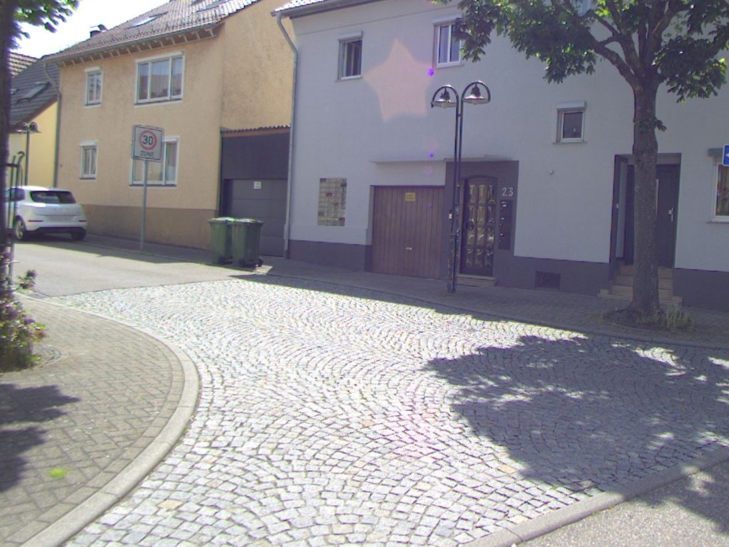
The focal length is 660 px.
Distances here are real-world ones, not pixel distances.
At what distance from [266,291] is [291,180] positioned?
23.8 feet

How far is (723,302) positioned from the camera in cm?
1094

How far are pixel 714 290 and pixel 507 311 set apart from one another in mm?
4208

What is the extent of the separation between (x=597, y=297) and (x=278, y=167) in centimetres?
993

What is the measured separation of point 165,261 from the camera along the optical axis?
15.3 metres

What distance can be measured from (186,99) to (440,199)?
33.6ft

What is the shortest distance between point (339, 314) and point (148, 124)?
51.2ft

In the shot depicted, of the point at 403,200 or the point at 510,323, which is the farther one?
the point at 403,200

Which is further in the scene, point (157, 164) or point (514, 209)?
point (157, 164)

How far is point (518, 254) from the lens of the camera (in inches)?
535

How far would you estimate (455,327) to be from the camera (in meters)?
8.85

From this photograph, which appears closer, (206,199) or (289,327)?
(289,327)

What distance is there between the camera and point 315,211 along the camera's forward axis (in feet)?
57.3

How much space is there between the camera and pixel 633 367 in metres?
6.88

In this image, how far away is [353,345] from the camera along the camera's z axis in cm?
761

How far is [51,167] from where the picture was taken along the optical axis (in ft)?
87.2

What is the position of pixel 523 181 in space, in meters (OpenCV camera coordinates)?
(3.34, -1.84, 13.46)

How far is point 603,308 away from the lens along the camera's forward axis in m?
9.60

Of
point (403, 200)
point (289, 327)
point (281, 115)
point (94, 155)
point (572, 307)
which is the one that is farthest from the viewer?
point (94, 155)

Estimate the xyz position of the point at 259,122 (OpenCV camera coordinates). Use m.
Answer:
(-3.34, -4.70, 21.42)

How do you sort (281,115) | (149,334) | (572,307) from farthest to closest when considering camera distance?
1. (281,115)
2. (572,307)
3. (149,334)

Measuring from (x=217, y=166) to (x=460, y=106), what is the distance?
8.81 m

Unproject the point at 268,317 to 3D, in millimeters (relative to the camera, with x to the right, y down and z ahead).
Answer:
(-1295, 574, 9262)
